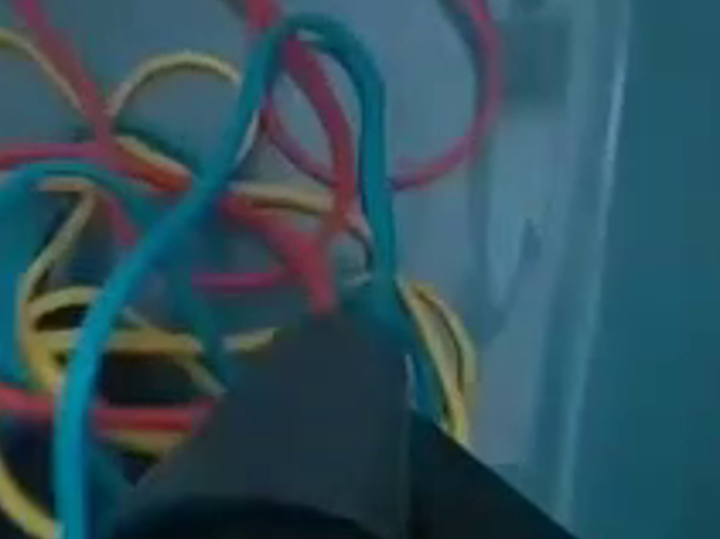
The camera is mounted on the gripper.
Q1. What's the camera depth reading for the spot at [15, 15]?
A: 10.5 cm B: 6.3 cm C: 17.4 cm D: 28.9 cm
A1. C

Q2. What's the distance to the spot at [179, 376] from the camera position?
A: 15.8 cm B: 8.9 cm C: 27.8 cm
A2. A

Q3. What's the range from the camera to the spot at [574, 134]?
A: 33.9 cm B: 9.3 cm C: 4.8 cm D: 17.7 cm
A3. D

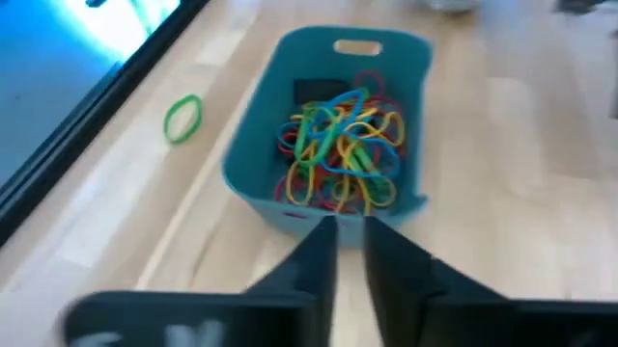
Q4. What's the camera depth reading for the spot at [52, 82]?
A: 79.4 cm B: 277.2 cm C: 120.4 cm D: 182.7 cm
A4. D

Q5. What's the distance to the spot at [209, 244] from the camera position?
A: 41.5 cm B: 27.7 cm
A5. B

Q6. What's the range from the camera to the spot at [427, 174]?
A: 30.0 cm B: 15.6 cm C: 8.1 cm D: 57.8 cm
A6. A

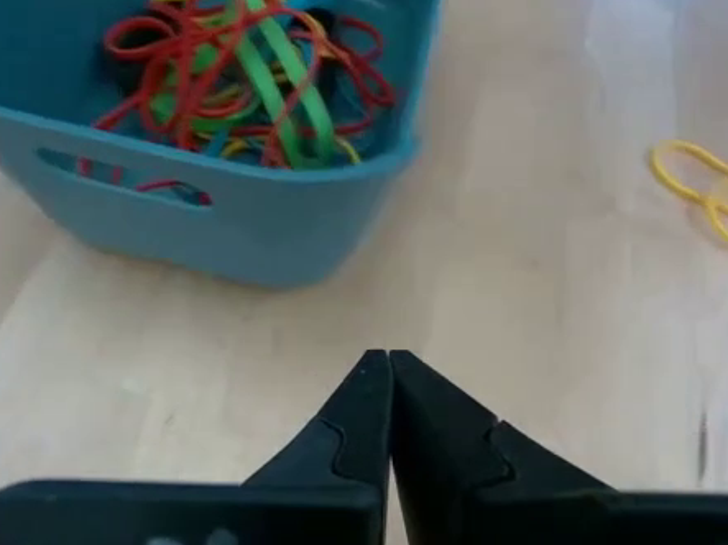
Q7. What's the camera depth reading for the spot at [630, 210]?
A: 15.6 cm B: 23.4 cm C: 35.1 cm
A7. B

Q8. What's the distance to the spot at [368, 398] from the camera position?
A: 8.2 cm B: 12.4 cm
A8. A

Q9. What's the range from the camera to the spot at [161, 419]?
A: 10.6 cm B: 25.2 cm C: 16.3 cm D: 38.7 cm
A9. C

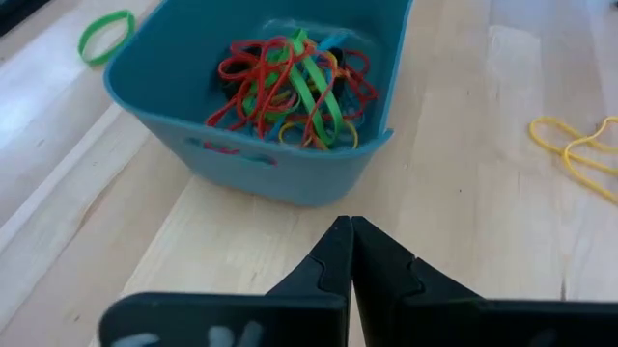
Q10. What's the camera depth reading for the spot at [137, 173]?
A: 44.8 cm B: 10.4 cm C: 21.5 cm
A10. C

Q11. What's the distance to the spot at [224, 140] from the camera position?
A: 13.8 cm B: 34.9 cm C: 8.6 cm D: 21.9 cm
A11. A

Q12. What's the range from the camera to the spot at [447, 243]?
A: 28.1 cm B: 19.3 cm
A12. B

